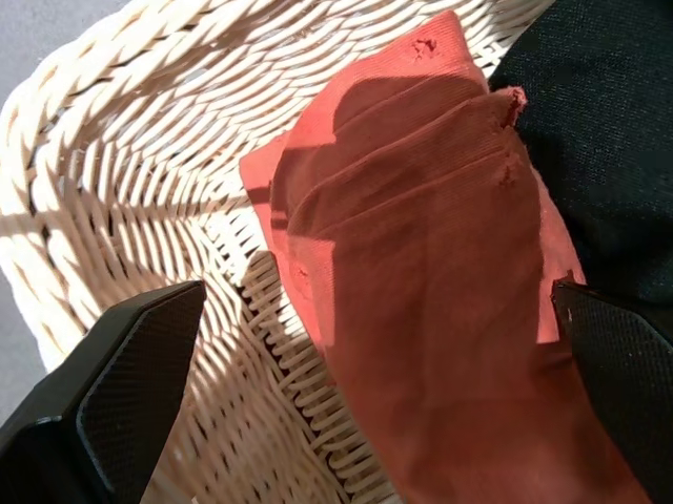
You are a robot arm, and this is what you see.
Say the depth of the surface at x=493, y=363. Answer in inches. Roughly is fine.
Answer:
3 in or so.
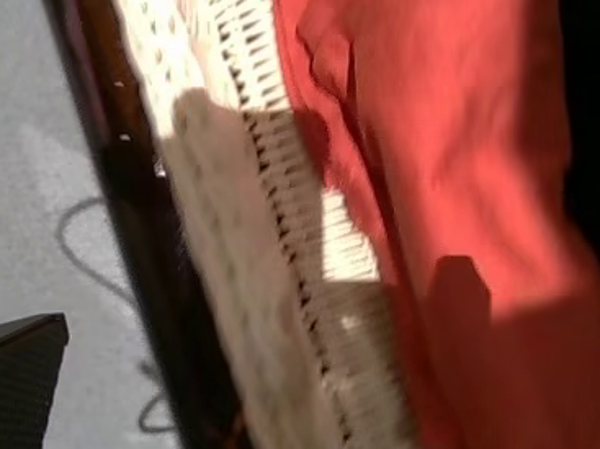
Say the depth of the surface at x=584, y=397. Answer in inches. Roughly is fine.
Answer:
8 in or so.
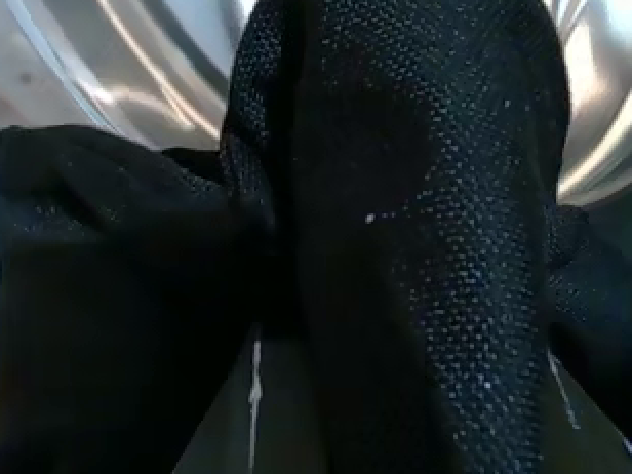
Say the depth of the surface at x=111, y=302. Answer in inches. Roughly is fine.
Answer:
4 in or so.
